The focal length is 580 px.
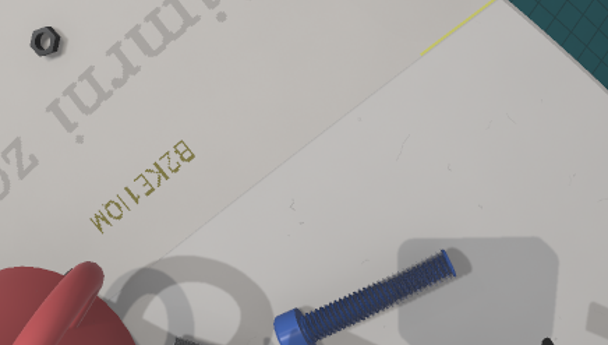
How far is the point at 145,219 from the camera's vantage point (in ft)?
0.70

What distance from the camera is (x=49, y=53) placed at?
196mm

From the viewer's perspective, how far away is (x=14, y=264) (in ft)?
0.71

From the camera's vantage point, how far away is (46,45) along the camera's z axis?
19.8cm

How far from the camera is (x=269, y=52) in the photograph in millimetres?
199

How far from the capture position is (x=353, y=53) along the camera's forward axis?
0.20 m

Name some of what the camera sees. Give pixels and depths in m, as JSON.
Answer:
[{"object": "bolt", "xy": [354, 306], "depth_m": 0.208}]

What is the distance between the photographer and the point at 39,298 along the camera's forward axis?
19.6 centimetres
